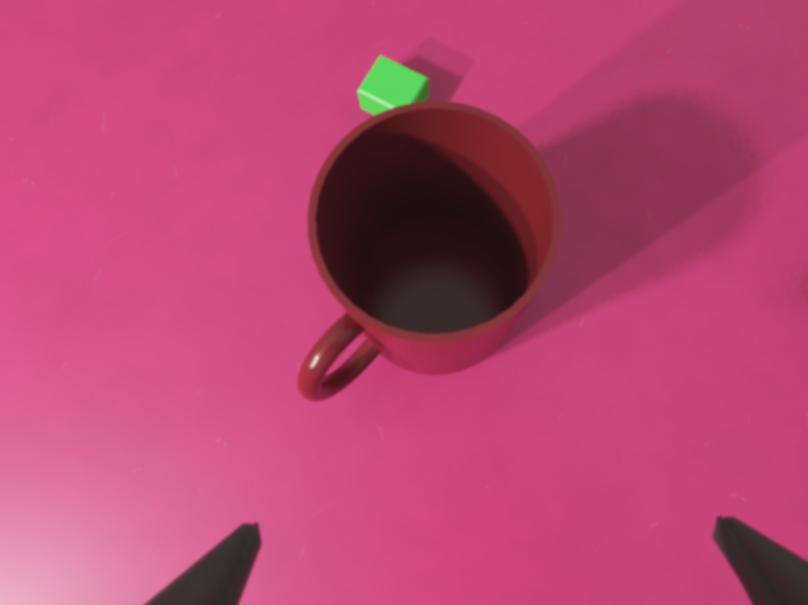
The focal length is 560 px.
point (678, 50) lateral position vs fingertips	Right: 13.0 centimetres.
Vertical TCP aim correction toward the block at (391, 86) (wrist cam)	Up.
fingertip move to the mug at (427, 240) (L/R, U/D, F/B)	Left: 1.3 centimetres, up: 1.2 centimetres and forward: 20.9 centimetres.
